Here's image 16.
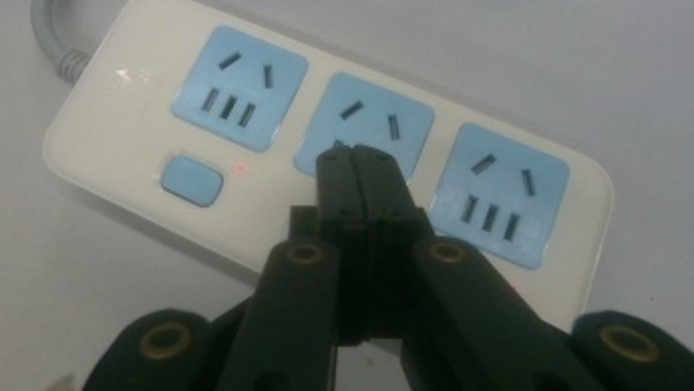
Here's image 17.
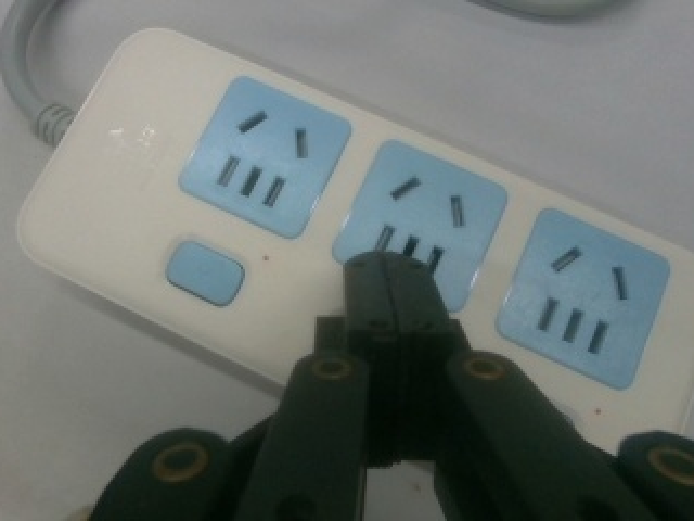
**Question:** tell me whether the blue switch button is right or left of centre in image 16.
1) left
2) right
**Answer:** 1

